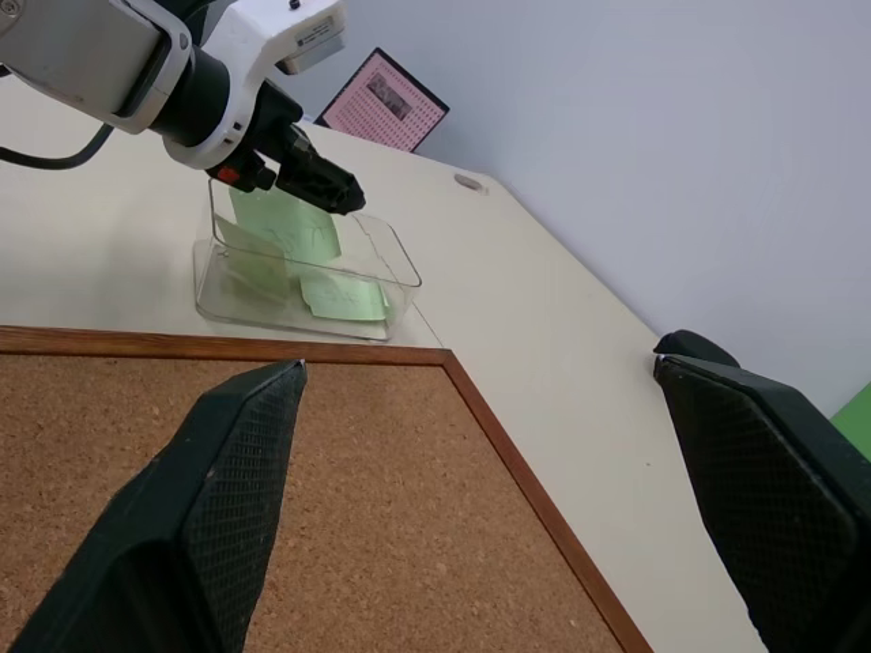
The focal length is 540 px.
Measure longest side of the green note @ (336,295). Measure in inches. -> 2.3 inches
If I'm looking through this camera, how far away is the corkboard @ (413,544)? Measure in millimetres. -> 262 millimetres
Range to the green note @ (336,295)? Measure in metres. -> 0.373 metres
